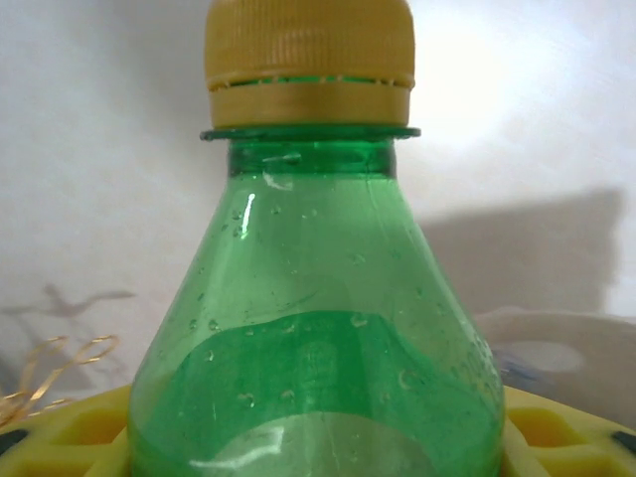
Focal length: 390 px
From where the picture was taken, pixel (x=143, y=26) is about 37.8 centimetres away.
Pixel (x=327, y=131) is at a depth of 6.5 centimetres.
The range offset of pixel (x=0, y=177) beyond pixel (x=493, y=213) is 11.1 centimetres.
